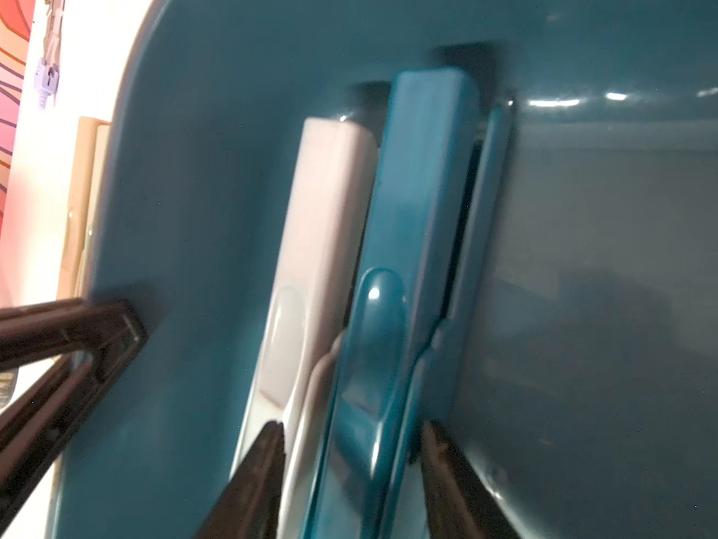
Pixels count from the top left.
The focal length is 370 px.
Prompt: My hand camera: how far up or down to the dark teal pruning pliers at (423, 189) from my aim in inches? Roughly is fine.
Response: Up 2 inches

Prompt: Teleop question: on the wrist feed, do I drive up or down to aim at the grey pliers at (332, 199)?
Response: Up

Prompt: Is the dark teal pruning pliers at (423, 189) sitting left or right of the fingertips?
Response: Right

